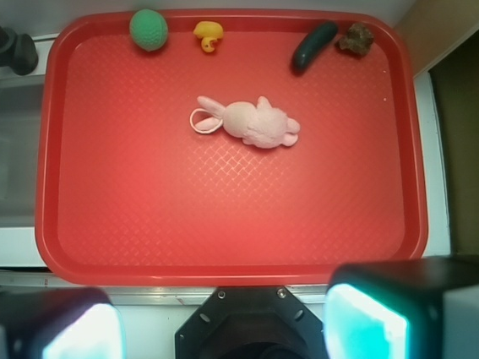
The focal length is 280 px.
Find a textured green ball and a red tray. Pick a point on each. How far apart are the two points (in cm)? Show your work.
Textured green ball: at (149, 28), depth: about 28.7 cm
Red tray: at (225, 272), depth: about 28.2 cm
Difference across the image: about 26.9 cm
Depth difference = 28.7 - 28.2 = 0.5 cm
Straight-line distance = sqrt(difference across the image^2 + depth difference^2) = sqrt(26.9^2 + 0.5^2) = 26.9 cm
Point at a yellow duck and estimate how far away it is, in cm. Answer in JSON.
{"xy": [209, 34], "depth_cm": 30.2}
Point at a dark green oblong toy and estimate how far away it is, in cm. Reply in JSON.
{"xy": [312, 47], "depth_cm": 29.6}
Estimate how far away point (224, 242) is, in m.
0.293
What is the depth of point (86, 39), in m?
0.311
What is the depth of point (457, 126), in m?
0.292
